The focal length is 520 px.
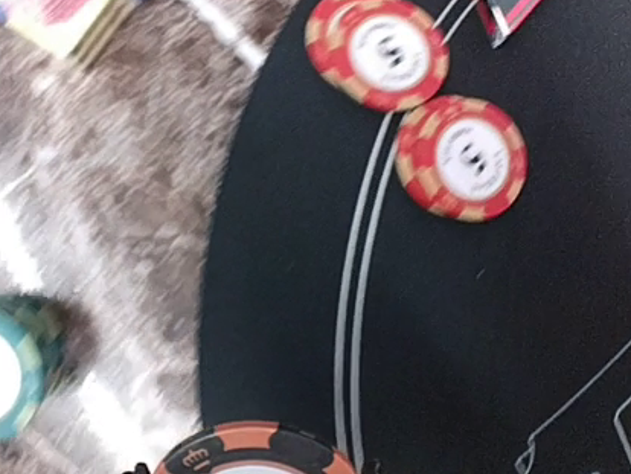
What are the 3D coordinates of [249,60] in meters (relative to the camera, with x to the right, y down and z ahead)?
(-0.021, -0.059, 0.166)

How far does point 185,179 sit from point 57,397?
0.085 m

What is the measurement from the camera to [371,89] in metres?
0.162

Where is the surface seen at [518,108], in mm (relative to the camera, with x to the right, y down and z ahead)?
(74, -45, 176)

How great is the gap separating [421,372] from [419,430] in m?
0.020

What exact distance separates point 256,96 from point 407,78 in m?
0.050

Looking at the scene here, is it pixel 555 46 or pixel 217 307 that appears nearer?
pixel 217 307

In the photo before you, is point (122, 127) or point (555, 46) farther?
point (555, 46)

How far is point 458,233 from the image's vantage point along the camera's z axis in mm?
171

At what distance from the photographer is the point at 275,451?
80 millimetres

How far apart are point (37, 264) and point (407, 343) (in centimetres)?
12.4

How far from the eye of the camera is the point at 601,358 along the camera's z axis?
0.586 feet

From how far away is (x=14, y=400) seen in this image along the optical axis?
0.122 m

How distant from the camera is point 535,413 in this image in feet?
0.570

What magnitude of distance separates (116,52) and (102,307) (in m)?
0.085

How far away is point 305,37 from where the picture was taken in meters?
0.166

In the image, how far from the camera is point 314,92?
0.166m

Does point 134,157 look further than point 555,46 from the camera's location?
No

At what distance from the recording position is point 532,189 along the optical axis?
0.577ft

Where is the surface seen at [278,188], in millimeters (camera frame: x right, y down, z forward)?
(-12, -15, 163)

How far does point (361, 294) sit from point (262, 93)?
0.235 ft
